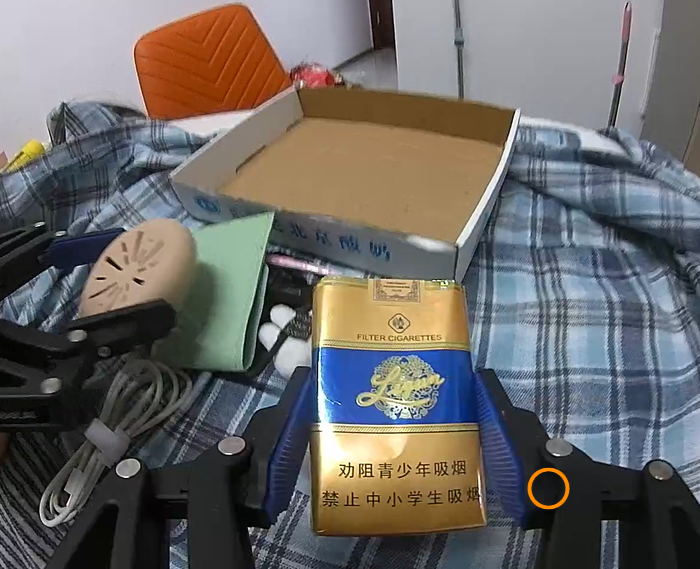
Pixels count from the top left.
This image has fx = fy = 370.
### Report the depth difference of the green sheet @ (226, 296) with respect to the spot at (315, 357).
Around 7.7 cm, I think.

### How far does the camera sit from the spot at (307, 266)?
I'd say 20.8 cm.

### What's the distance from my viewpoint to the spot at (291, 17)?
I'd estimate 227.3 cm.

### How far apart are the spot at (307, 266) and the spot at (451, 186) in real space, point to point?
It's about 13.2 cm.

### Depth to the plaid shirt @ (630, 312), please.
I'd say 16.3 cm.

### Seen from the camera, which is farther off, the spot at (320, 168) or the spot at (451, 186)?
The spot at (320, 168) is further.

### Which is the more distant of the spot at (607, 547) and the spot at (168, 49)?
The spot at (168, 49), I'd say.

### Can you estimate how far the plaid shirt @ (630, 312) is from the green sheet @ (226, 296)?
Close to 22.8 cm.

